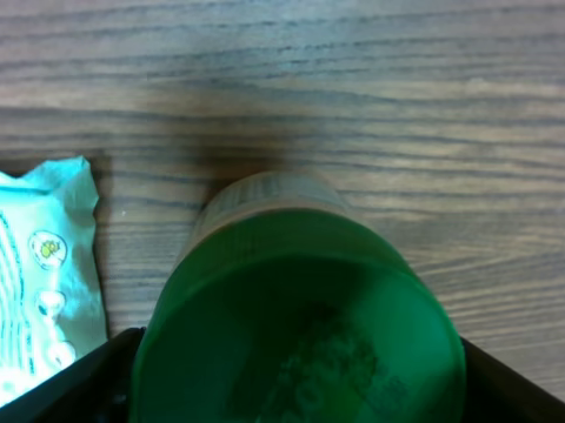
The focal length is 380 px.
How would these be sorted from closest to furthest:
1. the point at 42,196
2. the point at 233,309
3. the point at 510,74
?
the point at 233,309 < the point at 42,196 < the point at 510,74

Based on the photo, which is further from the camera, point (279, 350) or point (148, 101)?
point (148, 101)

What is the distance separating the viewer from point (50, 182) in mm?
119

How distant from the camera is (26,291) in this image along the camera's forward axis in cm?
12.4

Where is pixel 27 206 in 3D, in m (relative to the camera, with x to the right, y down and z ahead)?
(-0.076, -0.002, 0.115)

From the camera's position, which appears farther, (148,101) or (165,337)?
(148,101)

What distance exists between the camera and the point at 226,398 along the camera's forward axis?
6.4cm

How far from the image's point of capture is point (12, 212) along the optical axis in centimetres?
11.5

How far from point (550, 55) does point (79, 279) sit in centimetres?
18.9

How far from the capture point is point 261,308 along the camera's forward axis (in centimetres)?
6.2

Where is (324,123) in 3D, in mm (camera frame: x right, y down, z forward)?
(16, -33, 141)

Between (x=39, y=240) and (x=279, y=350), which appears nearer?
(x=279, y=350)

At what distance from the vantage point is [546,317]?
170 millimetres

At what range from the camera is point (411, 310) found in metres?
0.07

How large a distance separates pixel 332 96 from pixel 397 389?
0.338ft

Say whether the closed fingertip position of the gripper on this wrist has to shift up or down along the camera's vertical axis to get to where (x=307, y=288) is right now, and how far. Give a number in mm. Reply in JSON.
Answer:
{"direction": "up", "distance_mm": 22}

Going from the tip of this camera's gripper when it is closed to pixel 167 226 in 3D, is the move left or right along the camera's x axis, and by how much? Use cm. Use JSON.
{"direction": "left", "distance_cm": 4.7}

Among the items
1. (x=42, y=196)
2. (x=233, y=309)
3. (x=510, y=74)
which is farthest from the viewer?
(x=510, y=74)

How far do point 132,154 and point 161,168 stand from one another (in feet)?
0.04

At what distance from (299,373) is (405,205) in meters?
0.10

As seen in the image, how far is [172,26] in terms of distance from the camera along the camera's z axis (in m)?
0.13

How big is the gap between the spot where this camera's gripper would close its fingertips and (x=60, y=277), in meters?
0.08

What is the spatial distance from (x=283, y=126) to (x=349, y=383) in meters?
0.10

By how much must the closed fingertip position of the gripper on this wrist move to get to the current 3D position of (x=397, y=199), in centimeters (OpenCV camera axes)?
(4.3, -3.9, 5.6)

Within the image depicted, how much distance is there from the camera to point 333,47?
135 mm

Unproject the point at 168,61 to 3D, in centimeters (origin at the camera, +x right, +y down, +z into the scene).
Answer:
(-3.9, -5.2, 13.2)

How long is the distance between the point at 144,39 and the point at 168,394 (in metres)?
0.11
